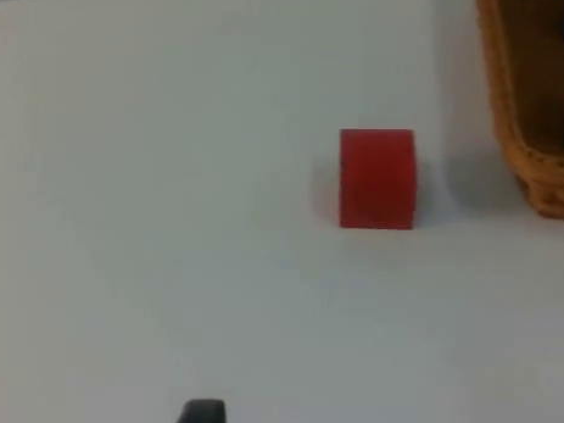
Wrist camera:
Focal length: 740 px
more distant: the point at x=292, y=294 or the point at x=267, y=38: the point at x=267, y=38
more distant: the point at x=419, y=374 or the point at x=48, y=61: the point at x=48, y=61
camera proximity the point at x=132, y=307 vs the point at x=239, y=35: the point at x=132, y=307
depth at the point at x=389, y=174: 48 centimetres
